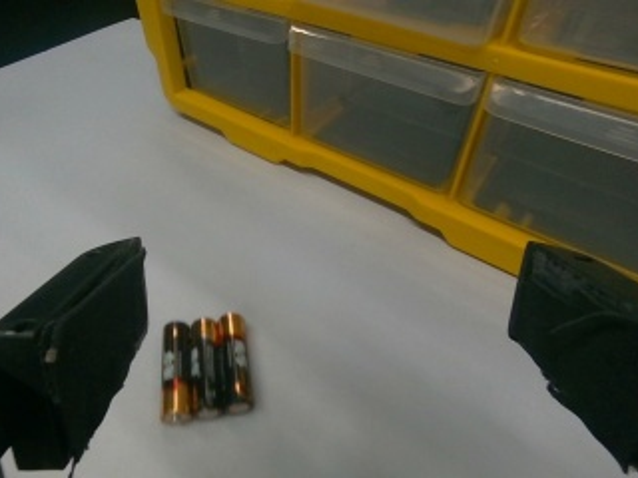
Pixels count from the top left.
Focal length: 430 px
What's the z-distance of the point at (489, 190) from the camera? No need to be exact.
26 cm
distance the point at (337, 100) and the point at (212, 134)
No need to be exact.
13 cm
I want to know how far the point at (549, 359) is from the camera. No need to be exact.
9 cm
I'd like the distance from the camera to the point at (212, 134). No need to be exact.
36 cm
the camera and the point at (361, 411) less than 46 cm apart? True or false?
True
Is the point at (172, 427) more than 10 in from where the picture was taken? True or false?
False
